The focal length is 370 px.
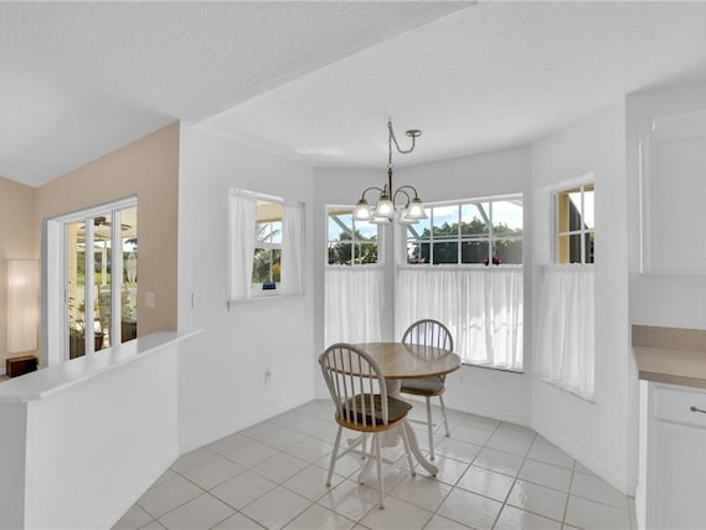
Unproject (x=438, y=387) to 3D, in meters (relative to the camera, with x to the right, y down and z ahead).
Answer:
(0.68, 0.97, 2.92)

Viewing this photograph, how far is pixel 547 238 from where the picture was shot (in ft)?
10.7

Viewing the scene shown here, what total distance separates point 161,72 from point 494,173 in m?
2.80

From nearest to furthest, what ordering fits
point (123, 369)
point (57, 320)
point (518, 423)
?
point (123, 369)
point (518, 423)
point (57, 320)

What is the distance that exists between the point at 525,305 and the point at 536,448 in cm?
117

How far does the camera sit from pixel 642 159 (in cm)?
205

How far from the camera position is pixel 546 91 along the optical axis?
2.32 meters

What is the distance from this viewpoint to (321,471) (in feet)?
8.72

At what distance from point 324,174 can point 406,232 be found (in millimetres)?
1119

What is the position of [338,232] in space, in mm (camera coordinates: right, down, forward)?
(-165, -372, 4309)

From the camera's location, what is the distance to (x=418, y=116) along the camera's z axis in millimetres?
2736

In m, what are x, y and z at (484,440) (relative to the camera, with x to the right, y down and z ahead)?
(1.10, 1.45, 3.07)

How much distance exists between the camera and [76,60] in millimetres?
2085

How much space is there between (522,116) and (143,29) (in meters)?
2.41

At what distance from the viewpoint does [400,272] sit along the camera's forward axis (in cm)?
410

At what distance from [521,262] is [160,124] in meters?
3.27

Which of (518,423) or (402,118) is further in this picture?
(518,423)

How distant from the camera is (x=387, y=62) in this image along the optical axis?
6.73 feet

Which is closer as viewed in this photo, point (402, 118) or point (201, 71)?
point (201, 71)

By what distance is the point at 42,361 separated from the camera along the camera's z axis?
4.81 metres

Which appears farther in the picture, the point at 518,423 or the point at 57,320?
the point at 57,320

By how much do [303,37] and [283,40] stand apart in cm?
10

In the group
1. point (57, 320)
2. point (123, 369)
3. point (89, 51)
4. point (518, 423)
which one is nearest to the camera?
point (89, 51)
